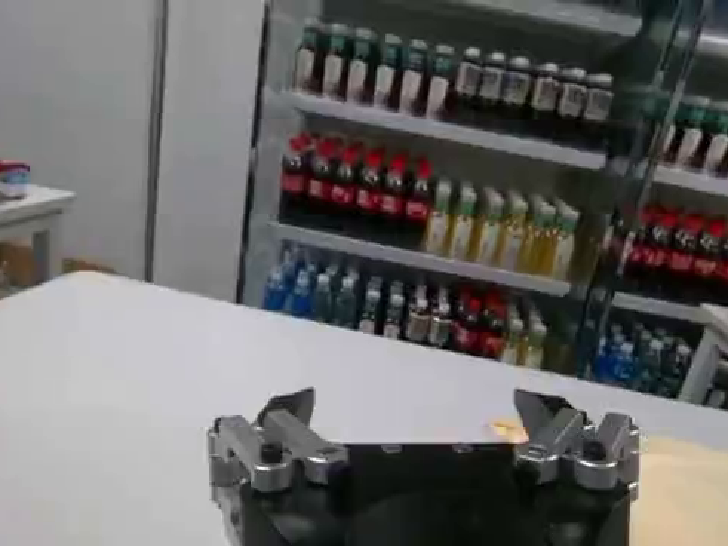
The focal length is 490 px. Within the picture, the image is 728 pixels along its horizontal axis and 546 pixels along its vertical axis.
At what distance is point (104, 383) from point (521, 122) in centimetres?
121.5

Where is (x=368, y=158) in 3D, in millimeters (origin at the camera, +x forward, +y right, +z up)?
(1403, 14, 327)

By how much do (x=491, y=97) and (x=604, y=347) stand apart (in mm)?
789

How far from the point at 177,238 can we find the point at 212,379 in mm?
1737

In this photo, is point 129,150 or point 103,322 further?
point 129,150

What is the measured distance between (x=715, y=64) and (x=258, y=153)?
1.275 metres

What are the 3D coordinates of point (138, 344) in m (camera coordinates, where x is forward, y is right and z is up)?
(0.547, -0.247, -0.079)

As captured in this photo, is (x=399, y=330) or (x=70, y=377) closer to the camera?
(x=70, y=377)

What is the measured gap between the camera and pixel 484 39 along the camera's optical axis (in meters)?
1.506

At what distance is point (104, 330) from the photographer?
1.856ft

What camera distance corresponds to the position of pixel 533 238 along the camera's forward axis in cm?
135.5

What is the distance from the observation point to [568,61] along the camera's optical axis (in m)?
1.489

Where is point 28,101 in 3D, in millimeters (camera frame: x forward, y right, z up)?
(2031, -1344, 688)

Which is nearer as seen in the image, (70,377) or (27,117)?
(70,377)

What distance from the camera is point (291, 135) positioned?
61.33 inches

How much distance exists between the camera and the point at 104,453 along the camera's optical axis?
387mm

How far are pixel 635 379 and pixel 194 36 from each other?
1.936m

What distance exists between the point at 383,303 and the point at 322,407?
99.3cm

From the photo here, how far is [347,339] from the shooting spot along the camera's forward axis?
64.8 cm

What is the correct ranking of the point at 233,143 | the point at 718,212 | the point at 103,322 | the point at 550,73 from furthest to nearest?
the point at 233,143
the point at 718,212
the point at 550,73
the point at 103,322

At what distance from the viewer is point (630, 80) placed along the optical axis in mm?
1213

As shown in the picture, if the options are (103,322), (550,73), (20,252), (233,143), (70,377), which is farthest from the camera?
(20,252)

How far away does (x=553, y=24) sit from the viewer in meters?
1.305
